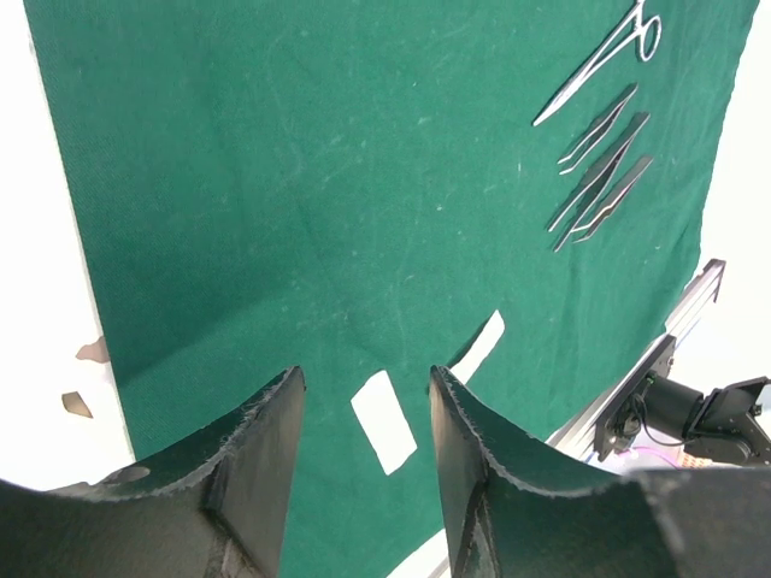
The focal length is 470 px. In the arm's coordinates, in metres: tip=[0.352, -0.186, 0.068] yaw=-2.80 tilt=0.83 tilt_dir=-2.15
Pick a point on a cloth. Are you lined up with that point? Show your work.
Cloth: pixel (317, 186)
Where the gripper would land if lowered vertically: (280, 316)
Error right in the picture ~ 0.020 m
Error up in the picture ~ 0.049 m
Picture right, in the arm's axes = (cos(yaw), sin(yaw)) = (cos(-2.80), sin(-2.80)) = (-0.942, -0.335)
Picture up, in the arm's axes = (-sin(yaw), cos(yaw)) = (0.335, -0.942)
Move = error right * picture right + error up * picture up = 0.020 * (-0.942, -0.335) + 0.049 * (0.335, -0.942) = (-0.002, -0.053) m
Target = tip + move = (0.352, -0.186) + (-0.002, -0.053) = (0.350, -0.239) m
Distance to move = sqrt((-0.002)**2 + (-0.053)**2) = 0.053 m
Lined up (within 0.02 m)? 0.053 >= 0.02, so no
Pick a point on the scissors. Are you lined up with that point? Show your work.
Scissors: pixel (641, 27)
Where the gripper would land if lowered vertically: (280, 316)
Error right in the picture ~ 0.283 m
Error up in the picture ~ 0.132 m
Picture right, in the arm's axes = (cos(yaw), sin(yaw)) = (cos(-2.80), sin(-2.80)) = (-0.942, -0.335)
Picture up, in the arm's axes = (-sin(yaw), cos(yaw)) = (0.335, -0.942)
Move = error right * picture right + error up * picture up = 0.283 * (-0.942, -0.335) + 0.132 * (0.335, -0.942) = (-0.222, -0.219) m
Target = tip + move = (0.352, -0.186) + (-0.222, -0.219) = (0.130, -0.405) m
Distance to move = sqrt((-0.222)**2 + (-0.219)**2) = 0.312 m
Lined up (within 0.02 m)? 0.312 >= 0.02, so no
